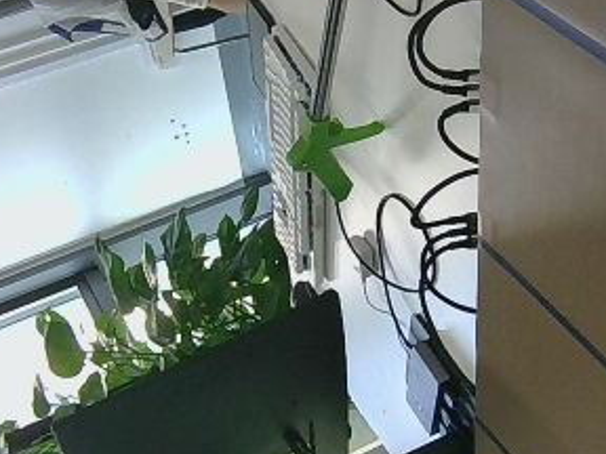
Q: The point at (461,314) is how far from the camera (meters)?
A: 1.027 meters
Q: The point at (522,421) is how far from the camera (meters)?
A: 0.880 meters
Q: The point at (569,125) is how far from the camera (meters)?
A: 0.628 meters
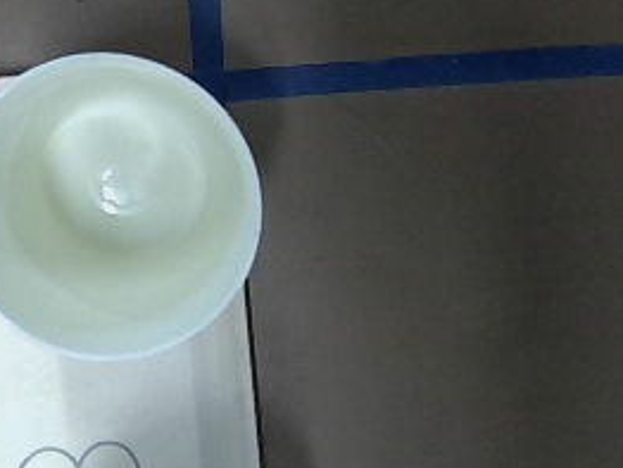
Q: The point at (262,24) is how far from the camera (meters)?
A: 0.329 meters
Q: The point at (441,86) is how far from the camera (meters)?
A: 0.338 meters
Q: The point at (15,279) is how far from the camera (meters)?
A: 0.274 meters
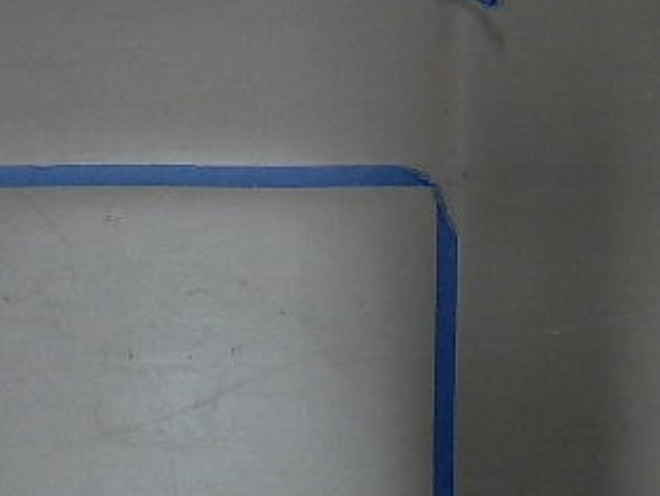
Q: The point at (422,421) is how far from the camera (meters)?
A: 0.469 meters
Q: The point at (521,421) is how far from the camera (meters)?
A: 0.467 meters
Q: The point at (564,212) is how far from the camera (meters)?
A: 0.452 meters
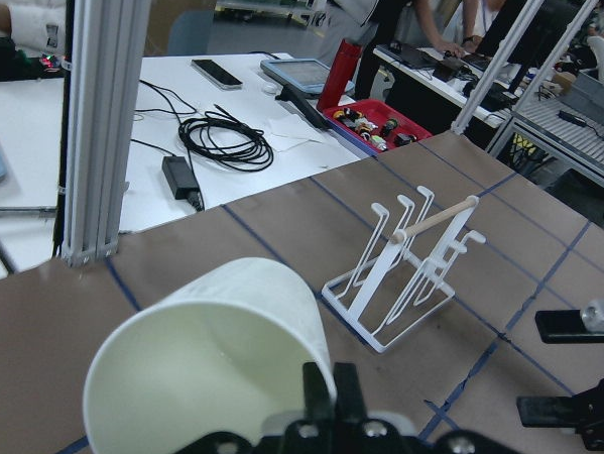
Q: The point at (241,98) is how far from the camera (meters)?
A: 1.396 meters
Q: The point at (391,443) is how far from the camera (meters)?
A: 0.110 meters
Q: The point at (71,77) is how far from the camera (meters)?
A: 0.459 meters
